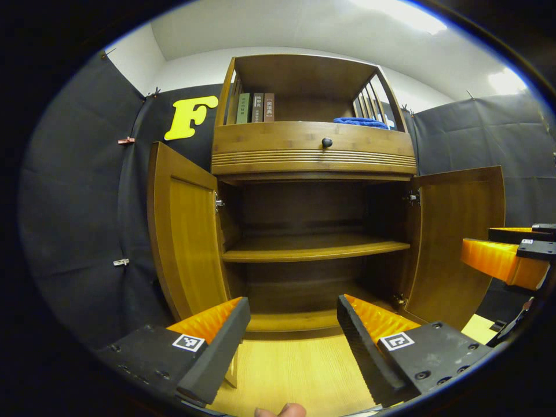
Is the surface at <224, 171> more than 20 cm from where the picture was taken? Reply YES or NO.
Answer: YES.
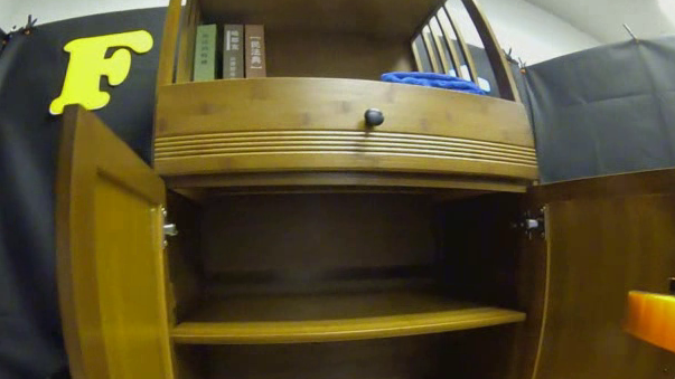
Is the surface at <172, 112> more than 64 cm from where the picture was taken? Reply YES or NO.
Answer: NO.
